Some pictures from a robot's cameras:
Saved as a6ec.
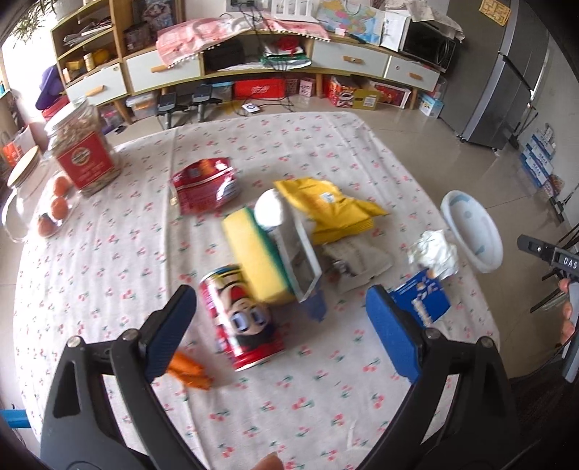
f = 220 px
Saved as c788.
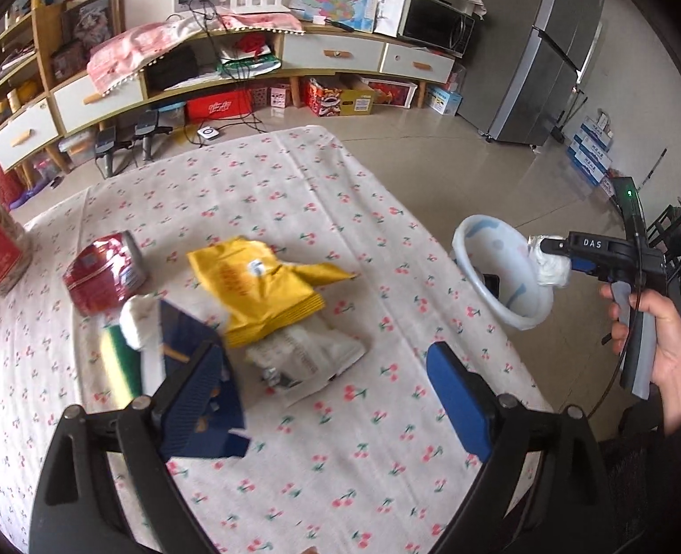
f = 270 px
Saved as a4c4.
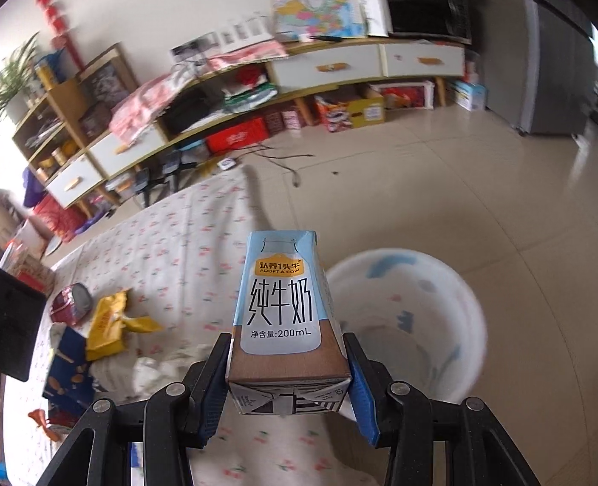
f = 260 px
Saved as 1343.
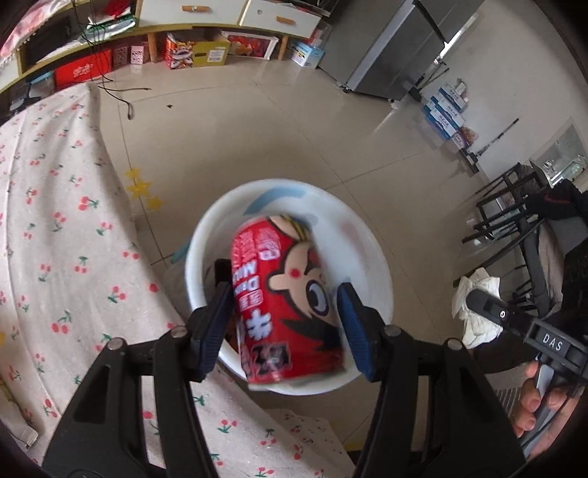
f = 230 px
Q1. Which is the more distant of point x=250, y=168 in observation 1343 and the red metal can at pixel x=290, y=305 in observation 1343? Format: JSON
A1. {"value": "point x=250, y=168 in observation 1343"}

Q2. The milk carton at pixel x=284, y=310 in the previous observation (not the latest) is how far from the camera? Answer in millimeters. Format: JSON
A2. {"value_mm": 106}

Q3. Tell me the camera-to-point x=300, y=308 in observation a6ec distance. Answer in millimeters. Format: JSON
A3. {"value_mm": 214}

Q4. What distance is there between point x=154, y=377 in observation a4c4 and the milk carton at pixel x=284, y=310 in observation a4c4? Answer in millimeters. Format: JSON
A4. {"value_mm": 148}

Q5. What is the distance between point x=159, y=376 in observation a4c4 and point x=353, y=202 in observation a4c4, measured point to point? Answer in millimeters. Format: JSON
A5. {"value_mm": 711}

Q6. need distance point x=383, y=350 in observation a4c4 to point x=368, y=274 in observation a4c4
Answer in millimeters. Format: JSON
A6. {"value_mm": 164}

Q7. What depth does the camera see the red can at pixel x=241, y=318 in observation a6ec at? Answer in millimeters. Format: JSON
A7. {"value_mm": 160}

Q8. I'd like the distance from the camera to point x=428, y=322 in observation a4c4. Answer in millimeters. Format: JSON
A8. {"value_mm": 318}

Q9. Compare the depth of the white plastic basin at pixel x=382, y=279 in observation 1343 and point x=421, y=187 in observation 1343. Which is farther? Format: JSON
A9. {"value": "point x=421, y=187 in observation 1343"}

